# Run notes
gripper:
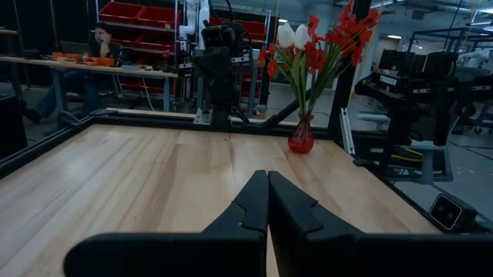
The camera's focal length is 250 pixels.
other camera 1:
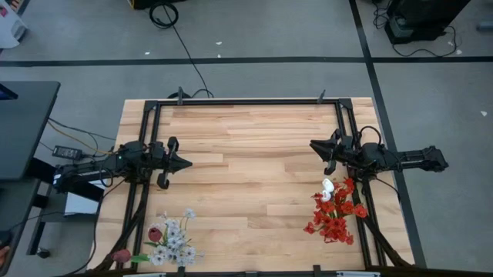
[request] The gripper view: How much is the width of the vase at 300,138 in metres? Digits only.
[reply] 0.05
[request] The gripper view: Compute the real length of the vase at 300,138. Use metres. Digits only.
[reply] 0.09
